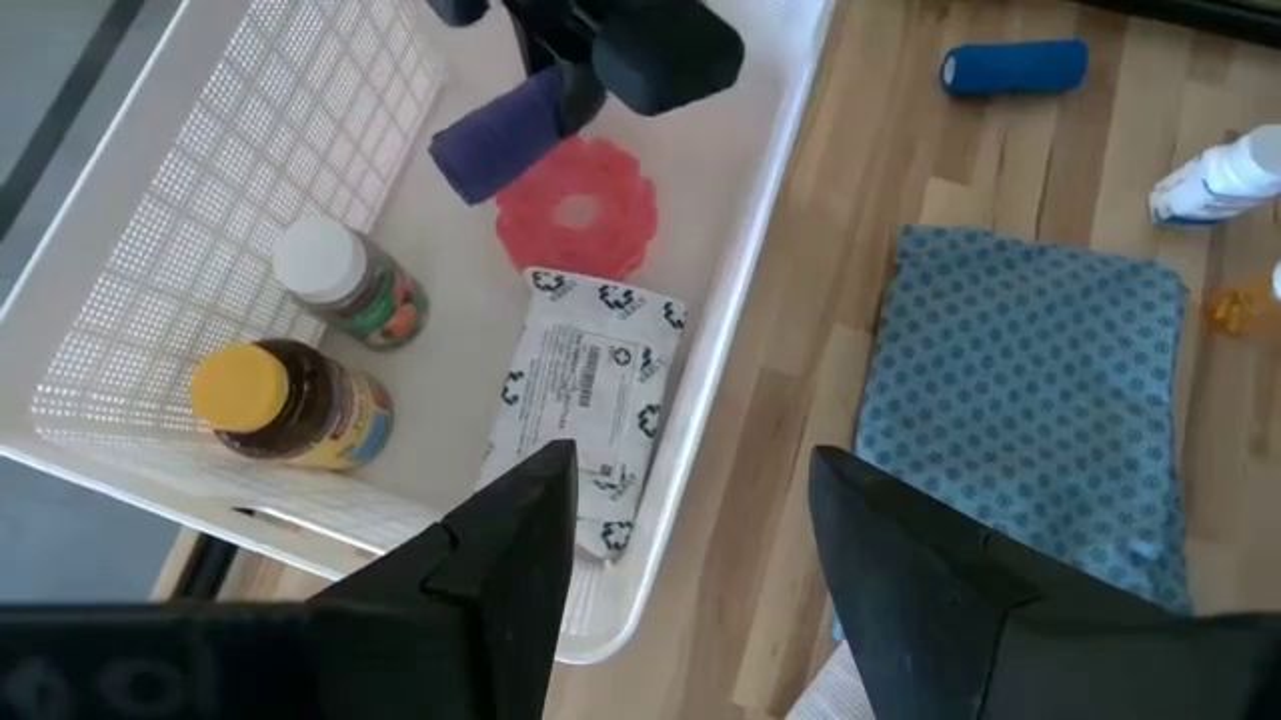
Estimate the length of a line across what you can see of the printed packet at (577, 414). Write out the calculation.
Actual size ~ 10.7 cm
Opposite edges: (500, 396), (658, 433)
Size in pixels = sqrt((658 - 500)**2 + (433 - 396)**2) = 162 px
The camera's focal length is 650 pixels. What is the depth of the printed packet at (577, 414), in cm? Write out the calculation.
Depth = focal length * actual size / size in pixels = 650 * 10.7 / 162 = 42.9 cm
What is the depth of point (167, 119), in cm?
31.3
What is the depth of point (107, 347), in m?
0.316
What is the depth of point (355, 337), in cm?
44.7
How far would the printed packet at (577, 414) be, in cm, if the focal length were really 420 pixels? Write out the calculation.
Depth = focal length * actual size / size in pixels = 420 * 10.7 / 162 = 27.7 cm
